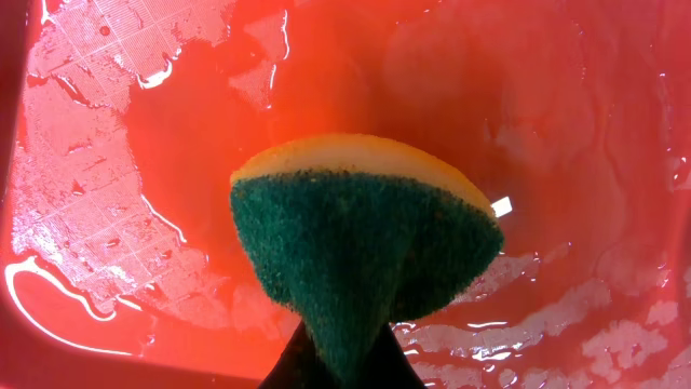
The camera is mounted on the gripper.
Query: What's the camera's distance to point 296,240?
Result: 0.069 m
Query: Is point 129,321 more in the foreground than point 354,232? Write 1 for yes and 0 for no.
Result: 0
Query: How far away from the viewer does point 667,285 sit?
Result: 0.188 m
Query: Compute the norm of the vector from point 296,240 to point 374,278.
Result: 0.017 m
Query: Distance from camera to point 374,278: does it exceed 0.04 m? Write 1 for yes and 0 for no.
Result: 1
